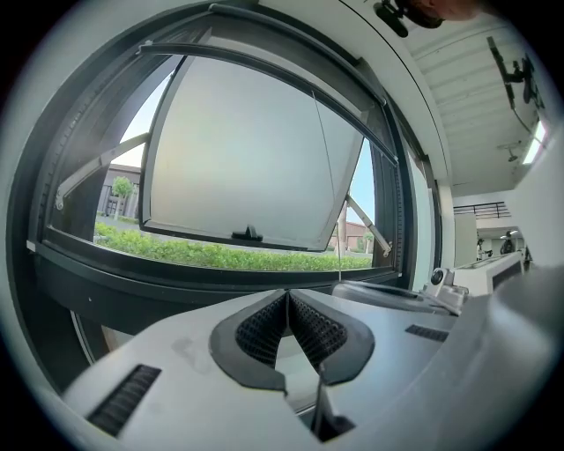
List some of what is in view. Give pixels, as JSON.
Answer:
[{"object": "cord", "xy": [330, 173]}]

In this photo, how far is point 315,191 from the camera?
56.4cm

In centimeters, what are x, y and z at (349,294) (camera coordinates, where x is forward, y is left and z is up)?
(10.6, -5.9, -6.5)

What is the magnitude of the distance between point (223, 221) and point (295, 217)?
28.9 centimetres

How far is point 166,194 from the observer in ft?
1.138

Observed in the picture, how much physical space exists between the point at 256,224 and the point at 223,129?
35.5 cm

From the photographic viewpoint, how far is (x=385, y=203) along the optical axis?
1.421 ft

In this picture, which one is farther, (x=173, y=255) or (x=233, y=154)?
(x=173, y=255)

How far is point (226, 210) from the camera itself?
44.6 cm

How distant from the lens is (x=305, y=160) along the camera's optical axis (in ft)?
1.657

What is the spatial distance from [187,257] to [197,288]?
1.188 meters

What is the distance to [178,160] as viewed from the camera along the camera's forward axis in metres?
0.334

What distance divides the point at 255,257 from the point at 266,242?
675mm

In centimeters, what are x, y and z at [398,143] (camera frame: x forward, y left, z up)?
(39.0, -45.9, 32.6)

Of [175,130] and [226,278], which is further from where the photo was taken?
[175,130]

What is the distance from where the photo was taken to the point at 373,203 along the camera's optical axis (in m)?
0.495

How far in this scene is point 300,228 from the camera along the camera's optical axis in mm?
587

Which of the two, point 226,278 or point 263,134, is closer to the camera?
point 226,278
